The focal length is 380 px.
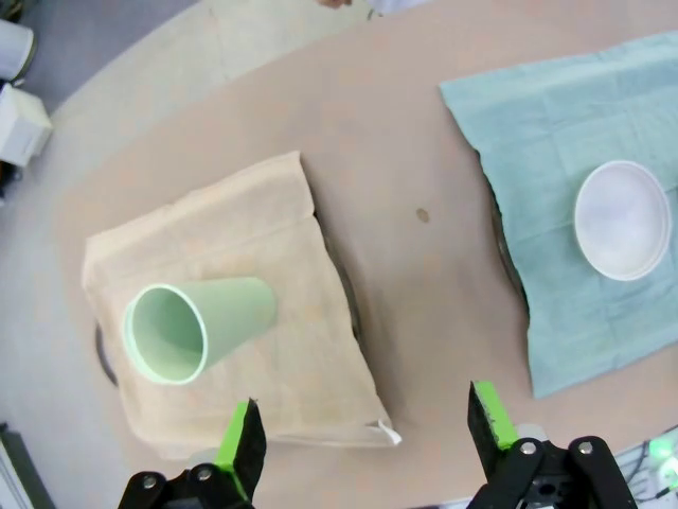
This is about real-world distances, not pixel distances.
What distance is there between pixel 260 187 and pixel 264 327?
0.15 meters

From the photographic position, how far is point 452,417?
419 mm

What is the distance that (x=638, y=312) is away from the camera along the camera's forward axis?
352 millimetres

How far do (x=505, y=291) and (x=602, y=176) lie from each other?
0.552ft

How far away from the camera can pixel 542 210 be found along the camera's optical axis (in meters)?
0.36

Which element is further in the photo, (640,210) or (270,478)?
(270,478)

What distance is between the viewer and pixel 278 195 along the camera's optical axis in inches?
16.11

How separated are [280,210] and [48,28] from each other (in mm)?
2195

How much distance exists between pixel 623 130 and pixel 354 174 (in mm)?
334

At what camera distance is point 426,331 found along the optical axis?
414mm

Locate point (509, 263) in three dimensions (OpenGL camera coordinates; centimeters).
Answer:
(19.1, -0.1, -38.9)

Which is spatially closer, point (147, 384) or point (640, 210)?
point (640, 210)

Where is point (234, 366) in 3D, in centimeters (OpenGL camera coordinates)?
(-11.7, -12.3, -43.6)

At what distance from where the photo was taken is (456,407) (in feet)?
1.37

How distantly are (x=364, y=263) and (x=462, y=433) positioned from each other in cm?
24.1

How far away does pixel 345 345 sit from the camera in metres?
0.41

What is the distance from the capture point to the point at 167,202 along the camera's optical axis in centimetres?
43.7

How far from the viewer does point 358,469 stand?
0.44 m

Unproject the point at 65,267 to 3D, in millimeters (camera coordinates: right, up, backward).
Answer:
(-392, -8, -468)

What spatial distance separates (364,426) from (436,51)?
44.3 centimetres

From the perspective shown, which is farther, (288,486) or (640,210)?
(288,486)
